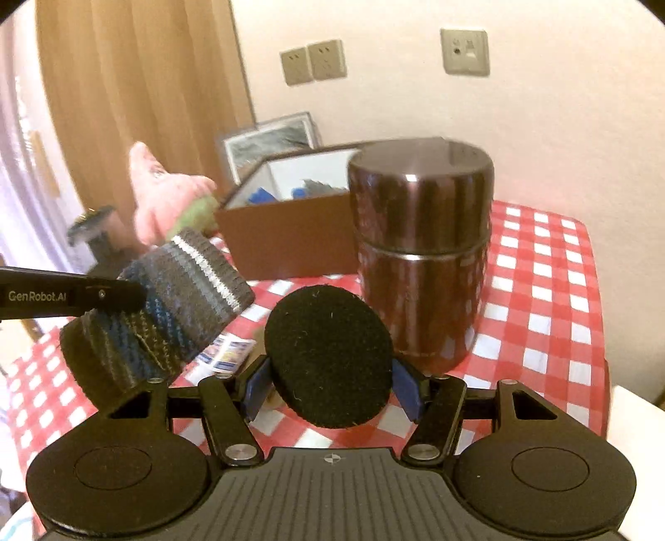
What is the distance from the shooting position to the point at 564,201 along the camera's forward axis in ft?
1.442

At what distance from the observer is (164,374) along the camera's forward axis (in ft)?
0.544

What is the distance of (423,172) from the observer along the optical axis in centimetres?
16.6

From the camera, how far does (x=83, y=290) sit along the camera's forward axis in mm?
123

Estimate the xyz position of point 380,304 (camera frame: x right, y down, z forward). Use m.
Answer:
(0.040, 0.012, 0.247)

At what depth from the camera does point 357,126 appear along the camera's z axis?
0.604 metres

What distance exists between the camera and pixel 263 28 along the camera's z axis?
540 millimetres

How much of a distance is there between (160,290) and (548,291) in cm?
40.0

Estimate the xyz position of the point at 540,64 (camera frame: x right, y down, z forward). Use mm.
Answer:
(345, -369, 320)

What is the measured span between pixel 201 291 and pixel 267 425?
0.141m

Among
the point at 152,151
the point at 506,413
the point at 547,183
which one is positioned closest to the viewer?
the point at 506,413

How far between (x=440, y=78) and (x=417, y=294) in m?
0.467

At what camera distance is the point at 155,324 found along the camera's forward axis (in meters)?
0.169

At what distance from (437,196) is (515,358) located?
0.631 feet

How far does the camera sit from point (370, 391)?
0.415 ft

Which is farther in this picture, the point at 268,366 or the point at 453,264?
the point at 453,264

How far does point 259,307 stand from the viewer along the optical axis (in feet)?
1.272

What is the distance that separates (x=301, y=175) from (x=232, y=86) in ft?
1.188

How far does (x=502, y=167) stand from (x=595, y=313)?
32.9cm

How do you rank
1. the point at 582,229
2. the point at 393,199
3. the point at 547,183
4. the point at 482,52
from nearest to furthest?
the point at 393,199
the point at 482,52
the point at 582,229
the point at 547,183

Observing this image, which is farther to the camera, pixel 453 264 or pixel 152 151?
pixel 152 151

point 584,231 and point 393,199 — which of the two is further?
point 584,231

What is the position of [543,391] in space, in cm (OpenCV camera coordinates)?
(19.3, 9.2, 22.4)
